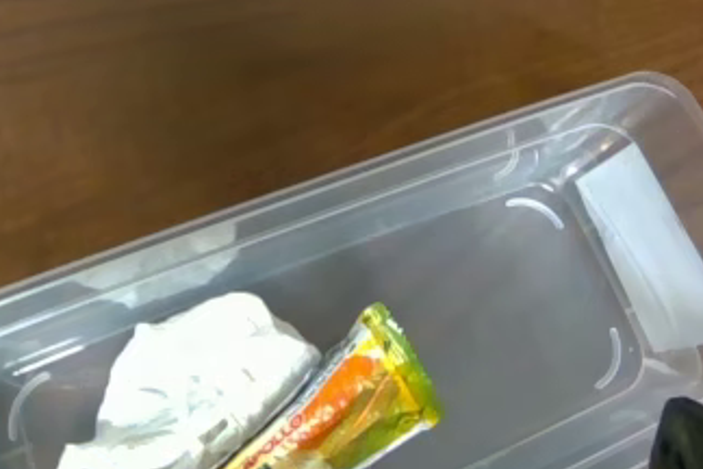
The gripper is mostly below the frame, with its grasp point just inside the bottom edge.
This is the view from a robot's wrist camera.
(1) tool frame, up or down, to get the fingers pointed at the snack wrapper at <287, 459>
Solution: down
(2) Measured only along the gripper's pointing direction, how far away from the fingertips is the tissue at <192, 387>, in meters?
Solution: 0.162
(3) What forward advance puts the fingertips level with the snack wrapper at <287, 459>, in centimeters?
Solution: 14.1
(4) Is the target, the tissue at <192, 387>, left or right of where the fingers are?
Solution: left
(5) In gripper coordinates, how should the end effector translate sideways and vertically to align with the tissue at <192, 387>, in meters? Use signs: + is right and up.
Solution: [-0.042, -0.117]
